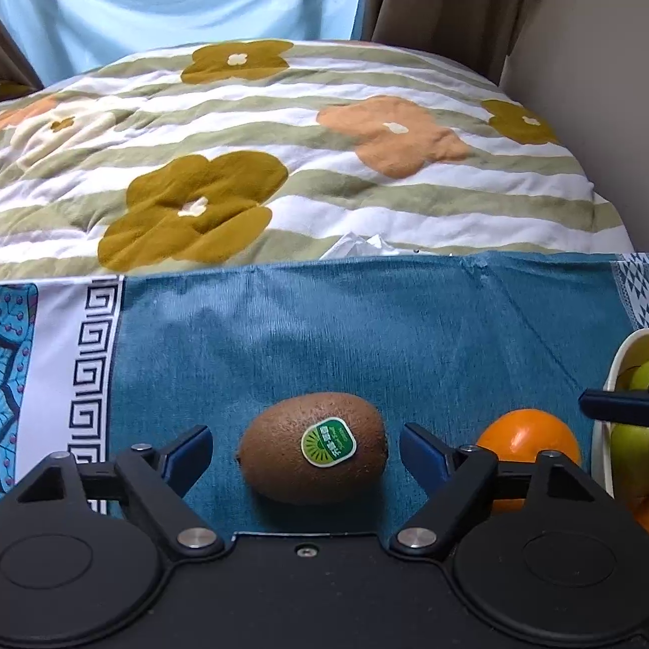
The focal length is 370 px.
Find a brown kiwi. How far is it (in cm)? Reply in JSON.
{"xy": [314, 448], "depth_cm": 14.6}
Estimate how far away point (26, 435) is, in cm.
16.8
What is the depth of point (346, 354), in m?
0.204
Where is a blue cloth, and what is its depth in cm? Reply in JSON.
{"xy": [364, 325], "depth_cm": 21.3}
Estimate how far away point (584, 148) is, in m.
0.735
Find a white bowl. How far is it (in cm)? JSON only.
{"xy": [623, 360], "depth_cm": 17.8}
